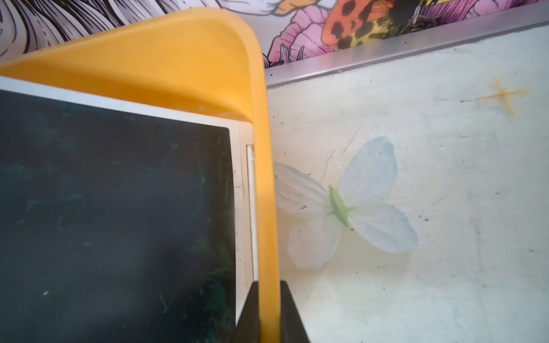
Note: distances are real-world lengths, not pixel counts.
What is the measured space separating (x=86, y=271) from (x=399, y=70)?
26.2cm

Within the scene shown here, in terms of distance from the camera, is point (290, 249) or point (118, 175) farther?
point (290, 249)

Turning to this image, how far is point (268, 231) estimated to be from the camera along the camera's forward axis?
75 millimetres

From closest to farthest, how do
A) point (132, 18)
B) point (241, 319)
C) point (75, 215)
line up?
point (241, 319) < point (75, 215) < point (132, 18)

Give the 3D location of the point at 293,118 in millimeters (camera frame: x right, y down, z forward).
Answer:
(21, -51, 175)

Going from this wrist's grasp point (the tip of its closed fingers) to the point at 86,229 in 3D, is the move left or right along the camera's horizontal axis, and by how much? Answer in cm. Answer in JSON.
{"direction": "left", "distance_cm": 10.4}

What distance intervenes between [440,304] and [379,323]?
0.128ft

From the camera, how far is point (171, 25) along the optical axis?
0.385 feet

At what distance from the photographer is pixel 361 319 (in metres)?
0.126

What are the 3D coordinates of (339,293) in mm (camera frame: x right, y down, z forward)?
(48, 73, 132)

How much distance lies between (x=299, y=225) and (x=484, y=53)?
201 millimetres

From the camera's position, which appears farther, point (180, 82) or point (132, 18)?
point (132, 18)

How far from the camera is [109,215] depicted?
0.112 meters

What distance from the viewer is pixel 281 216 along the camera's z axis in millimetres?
153

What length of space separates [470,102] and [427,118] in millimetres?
33

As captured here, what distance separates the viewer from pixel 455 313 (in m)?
0.117

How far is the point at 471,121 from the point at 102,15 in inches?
12.02

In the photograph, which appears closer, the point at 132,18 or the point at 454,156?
the point at 454,156

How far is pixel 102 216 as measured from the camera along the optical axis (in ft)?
0.362

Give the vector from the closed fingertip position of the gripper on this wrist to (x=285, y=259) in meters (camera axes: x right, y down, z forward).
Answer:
(0.011, 0.006, 0.049)

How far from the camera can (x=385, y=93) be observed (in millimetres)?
165

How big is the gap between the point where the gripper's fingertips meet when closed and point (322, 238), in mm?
62

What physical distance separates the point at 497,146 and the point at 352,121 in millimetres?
100

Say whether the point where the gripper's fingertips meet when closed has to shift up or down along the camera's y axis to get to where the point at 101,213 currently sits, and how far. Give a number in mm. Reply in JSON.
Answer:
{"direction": "up", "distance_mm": 32}

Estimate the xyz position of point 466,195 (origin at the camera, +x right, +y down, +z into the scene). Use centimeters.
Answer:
(13.6, 1.0, 13.3)

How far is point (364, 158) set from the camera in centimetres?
15.3

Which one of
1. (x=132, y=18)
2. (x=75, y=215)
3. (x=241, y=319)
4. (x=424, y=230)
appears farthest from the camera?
(x=132, y=18)
